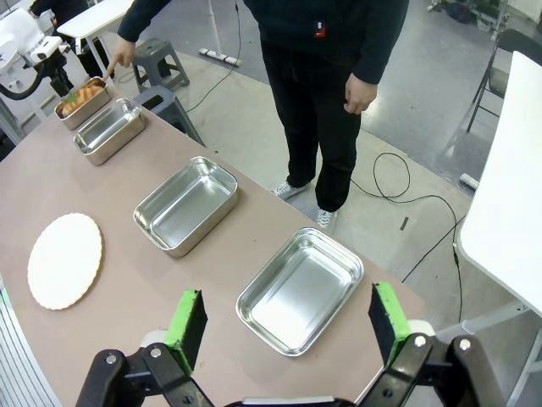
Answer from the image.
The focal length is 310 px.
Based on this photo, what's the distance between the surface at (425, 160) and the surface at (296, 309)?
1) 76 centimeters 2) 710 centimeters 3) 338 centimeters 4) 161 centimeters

4

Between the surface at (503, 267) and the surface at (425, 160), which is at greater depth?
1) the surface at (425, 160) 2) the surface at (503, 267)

1

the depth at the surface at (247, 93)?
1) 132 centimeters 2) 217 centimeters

2

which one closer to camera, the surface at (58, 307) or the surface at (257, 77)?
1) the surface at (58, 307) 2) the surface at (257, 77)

1

